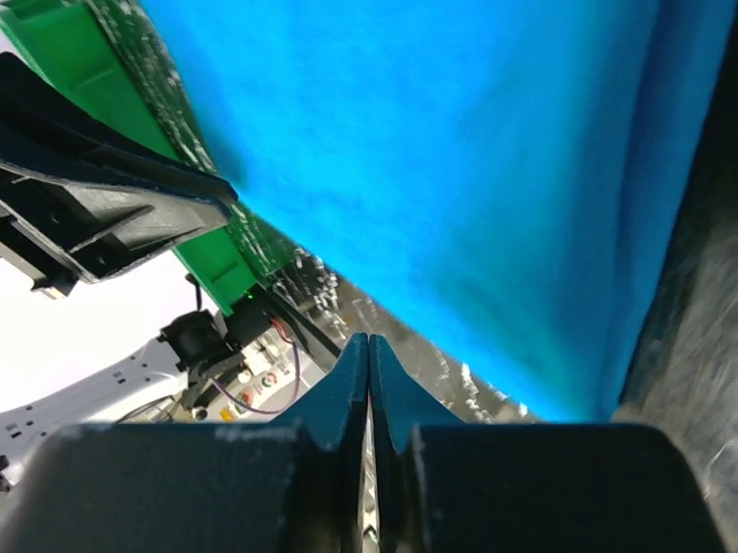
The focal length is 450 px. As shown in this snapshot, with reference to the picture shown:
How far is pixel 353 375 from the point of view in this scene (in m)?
0.104

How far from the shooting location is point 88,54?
383 mm

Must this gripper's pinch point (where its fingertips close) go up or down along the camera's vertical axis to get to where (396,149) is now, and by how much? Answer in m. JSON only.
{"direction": "up", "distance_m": 0.053}

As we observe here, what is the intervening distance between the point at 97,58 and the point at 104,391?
0.345 m

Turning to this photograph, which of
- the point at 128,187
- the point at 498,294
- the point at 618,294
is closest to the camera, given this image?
the point at 618,294

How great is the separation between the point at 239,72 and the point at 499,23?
123 millimetres

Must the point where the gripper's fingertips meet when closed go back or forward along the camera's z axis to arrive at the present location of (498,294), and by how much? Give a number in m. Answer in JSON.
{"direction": "back", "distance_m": 0.035}

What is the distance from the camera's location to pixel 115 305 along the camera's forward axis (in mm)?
827

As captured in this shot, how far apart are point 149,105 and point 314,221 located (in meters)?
0.331

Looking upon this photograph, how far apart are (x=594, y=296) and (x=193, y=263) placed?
0.509 m

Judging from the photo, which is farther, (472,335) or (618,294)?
(472,335)

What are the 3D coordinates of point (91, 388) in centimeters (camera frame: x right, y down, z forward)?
(-31.6, 12.0, 50.1)

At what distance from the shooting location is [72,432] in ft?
0.111

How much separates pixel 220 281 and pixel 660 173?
0.545 meters

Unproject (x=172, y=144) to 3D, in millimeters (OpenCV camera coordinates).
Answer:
(-206, -140, 459)

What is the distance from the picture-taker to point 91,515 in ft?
0.099

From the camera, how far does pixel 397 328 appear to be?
0.844ft

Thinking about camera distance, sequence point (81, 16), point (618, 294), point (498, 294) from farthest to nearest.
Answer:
1. point (81, 16)
2. point (498, 294)
3. point (618, 294)

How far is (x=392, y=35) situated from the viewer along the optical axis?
9.1 cm

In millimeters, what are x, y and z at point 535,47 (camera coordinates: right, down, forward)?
(24, -35, 67)

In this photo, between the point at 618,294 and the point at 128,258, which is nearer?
the point at 618,294

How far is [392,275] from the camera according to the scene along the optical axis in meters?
0.168

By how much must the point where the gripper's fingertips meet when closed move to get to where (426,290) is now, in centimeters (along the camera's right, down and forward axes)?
(1.9, -1.6, 0.3)

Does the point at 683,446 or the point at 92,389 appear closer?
the point at 683,446

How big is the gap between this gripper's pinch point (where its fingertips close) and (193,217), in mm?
125

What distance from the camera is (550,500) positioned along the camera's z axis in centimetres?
3.0

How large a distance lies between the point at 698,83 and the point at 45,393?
100.0cm
